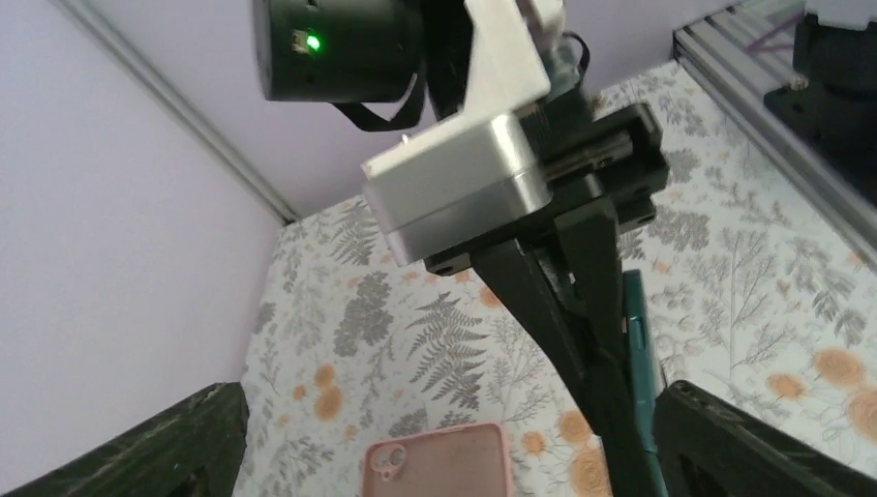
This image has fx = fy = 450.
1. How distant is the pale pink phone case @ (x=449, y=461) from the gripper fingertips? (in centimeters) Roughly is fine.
36cm
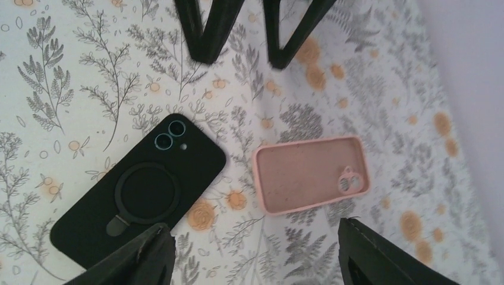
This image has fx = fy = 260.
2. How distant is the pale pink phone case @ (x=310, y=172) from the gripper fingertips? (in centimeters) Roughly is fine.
22cm
